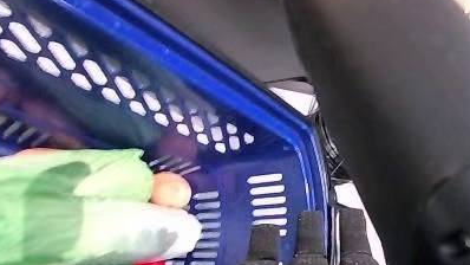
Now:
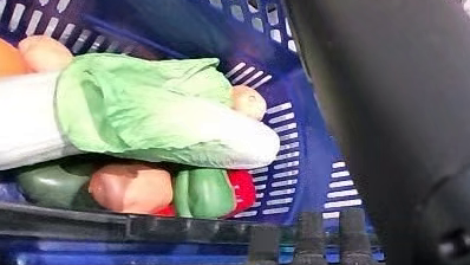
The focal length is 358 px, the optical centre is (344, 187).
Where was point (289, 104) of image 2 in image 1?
[217, 193]
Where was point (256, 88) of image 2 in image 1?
[184, 175]
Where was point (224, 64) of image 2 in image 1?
[149, 155]
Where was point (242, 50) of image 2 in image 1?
[168, 146]
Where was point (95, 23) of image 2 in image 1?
[10, 112]
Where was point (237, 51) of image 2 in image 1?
[163, 146]
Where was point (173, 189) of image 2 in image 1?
out of view
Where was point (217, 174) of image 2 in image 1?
out of view
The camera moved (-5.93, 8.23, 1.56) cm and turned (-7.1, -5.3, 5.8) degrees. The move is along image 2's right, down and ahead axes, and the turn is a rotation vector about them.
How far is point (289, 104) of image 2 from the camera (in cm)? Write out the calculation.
Match in image 1: (217, 193)
Lens distortion: small
Without the rotation = (217, 193) rotated by (7.1, 5.3, -5.8) degrees = (252, 160)
Disparity in y = 160 − 104 = 56 px
Pixels from centre = 160 − 187 = -27 px
Depth = (focal length × move down − pixels from centre × move ahead) / disparity = (358 × 8.23 − (-27) × 1.56) / 56 = (2946.34 − (-42.12)) / 56 = 2988.46 / 56 = 53.4 cm
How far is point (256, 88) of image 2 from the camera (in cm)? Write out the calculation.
Match in image 1: (184, 175)
Lens distortion: small
Without the rotation = (184, 175) rotated by (7.1, 5.3, -5.8) degrees = (218, 146)
Disparity in y = 146 − 88 = 58 px
Pixels from centre = 146 − 187 = -41 px
Depth = (focal length × move down − pixels from centre × move ahead) / disparity = (358 × 8.23 − (-41) × 1.56) / 58 = (2946.34 − (-63.96)) / 58 = 3010.3 / 58 = 51.9 cm
